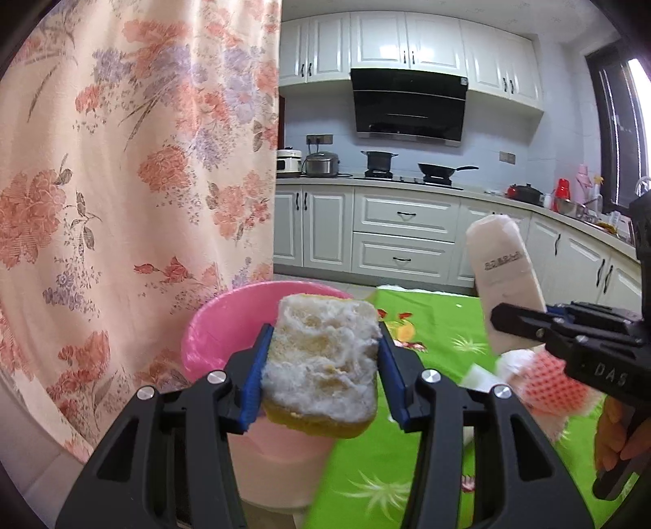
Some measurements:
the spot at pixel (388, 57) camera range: 53.7 in
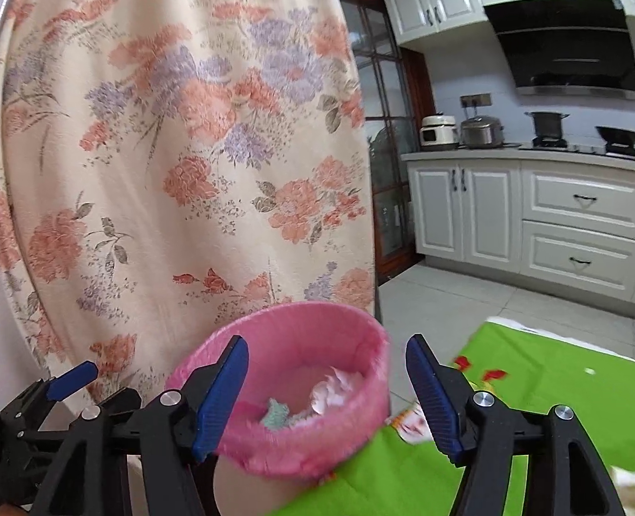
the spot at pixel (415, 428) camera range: 9.7 in
